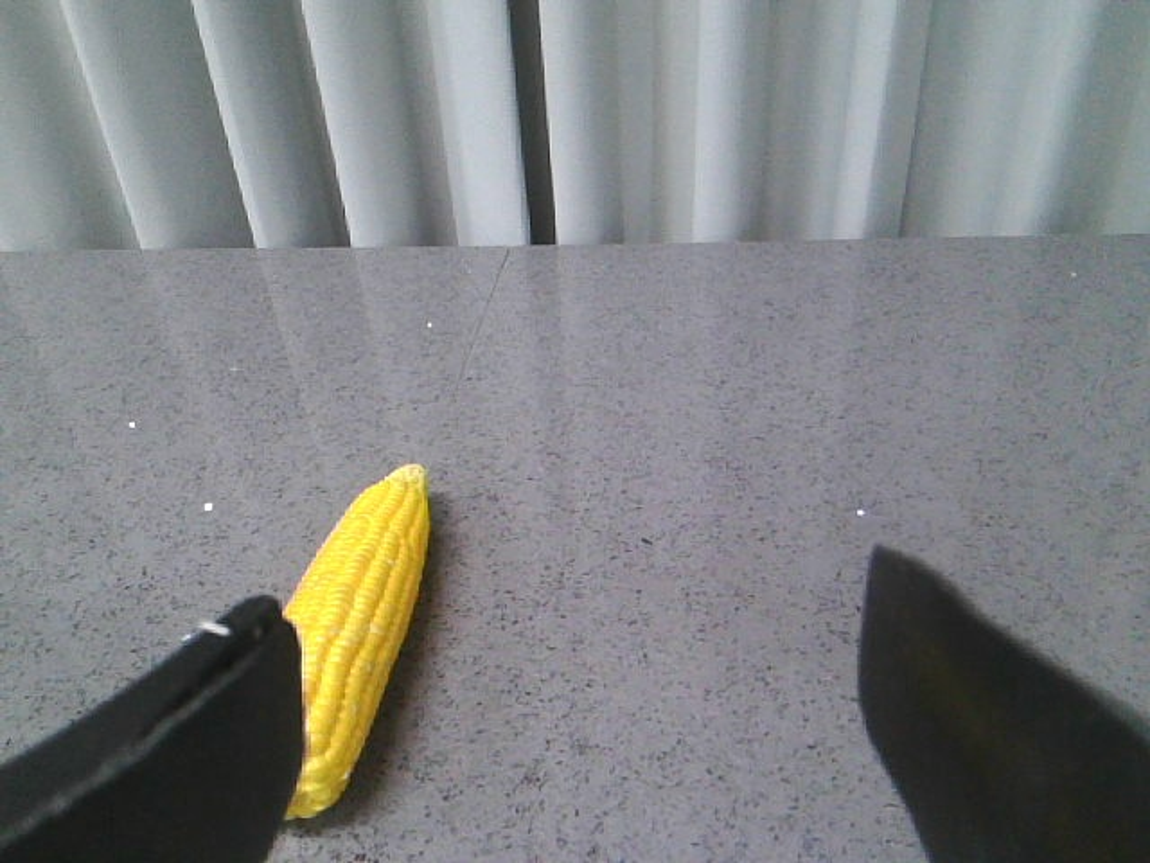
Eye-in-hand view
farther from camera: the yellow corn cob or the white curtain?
The white curtain.
